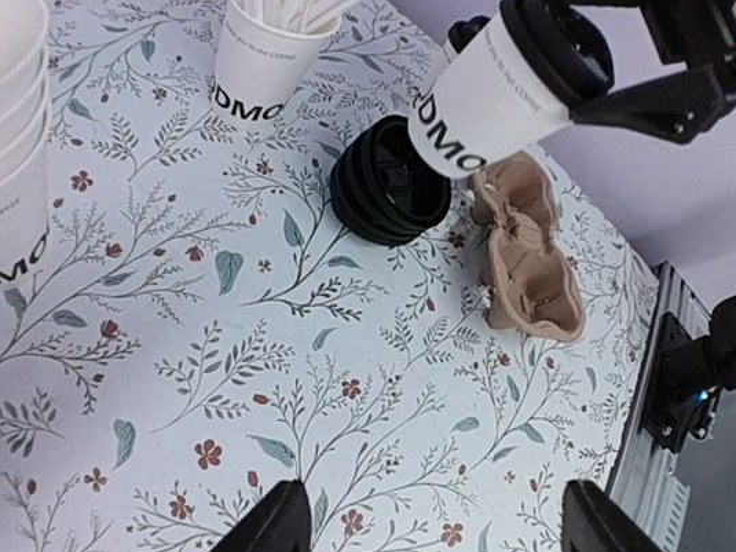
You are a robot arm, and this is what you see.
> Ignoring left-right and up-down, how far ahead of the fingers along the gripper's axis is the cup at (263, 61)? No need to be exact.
Close to 0.26 metres.
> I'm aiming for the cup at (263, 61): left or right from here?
From what I can see, left.
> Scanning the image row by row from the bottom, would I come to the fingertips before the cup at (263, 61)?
Yes.
